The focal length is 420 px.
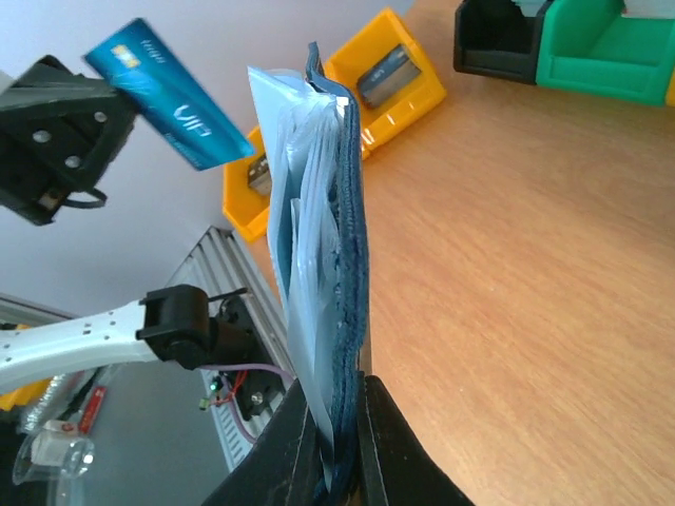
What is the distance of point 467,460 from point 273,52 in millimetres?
657

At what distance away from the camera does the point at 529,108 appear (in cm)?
44.9

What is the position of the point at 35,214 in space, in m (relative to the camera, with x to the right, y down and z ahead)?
(-0.187, -0.022, 0.256)

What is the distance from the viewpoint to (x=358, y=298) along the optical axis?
8.0 cm

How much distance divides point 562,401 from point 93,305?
788 mm

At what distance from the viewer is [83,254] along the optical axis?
72.6cm

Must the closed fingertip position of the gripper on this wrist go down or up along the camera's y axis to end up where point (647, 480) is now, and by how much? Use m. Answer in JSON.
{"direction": "down", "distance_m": 0.116}

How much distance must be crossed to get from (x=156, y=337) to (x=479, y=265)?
0.36 meters

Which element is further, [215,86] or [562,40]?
[215,86]

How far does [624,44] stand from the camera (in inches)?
15.89

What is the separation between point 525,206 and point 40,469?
89.5 cm

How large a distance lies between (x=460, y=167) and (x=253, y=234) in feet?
1.06

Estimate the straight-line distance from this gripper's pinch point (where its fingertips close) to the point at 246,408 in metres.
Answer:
0.48

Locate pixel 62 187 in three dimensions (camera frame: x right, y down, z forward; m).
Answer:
(-0.179, -0.042, 0.271)

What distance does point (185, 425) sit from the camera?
1.988ft

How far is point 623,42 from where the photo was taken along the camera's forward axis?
40.5cm

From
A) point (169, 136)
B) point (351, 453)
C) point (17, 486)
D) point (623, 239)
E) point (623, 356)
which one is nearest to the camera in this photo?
point (351, 453)

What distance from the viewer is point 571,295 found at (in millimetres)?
343

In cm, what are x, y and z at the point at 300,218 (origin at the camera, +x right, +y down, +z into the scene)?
(-0.7, -0.6, 8.0)

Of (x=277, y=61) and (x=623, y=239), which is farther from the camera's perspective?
(x=277, y=61)

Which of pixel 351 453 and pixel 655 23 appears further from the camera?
pixel 655 23

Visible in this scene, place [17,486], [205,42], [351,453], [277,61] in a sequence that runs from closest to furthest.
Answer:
[351,453] → [205,42] → [277,61] → [17,486]

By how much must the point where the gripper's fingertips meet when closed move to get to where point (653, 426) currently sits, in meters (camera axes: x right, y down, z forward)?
(0.214, 0.085, 0.181)

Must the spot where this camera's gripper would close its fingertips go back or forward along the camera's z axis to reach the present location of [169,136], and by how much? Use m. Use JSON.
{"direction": "forward", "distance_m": 0.141}

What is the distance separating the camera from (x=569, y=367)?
0.32 meters

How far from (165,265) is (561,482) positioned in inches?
28.63

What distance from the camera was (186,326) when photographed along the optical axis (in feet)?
1.54
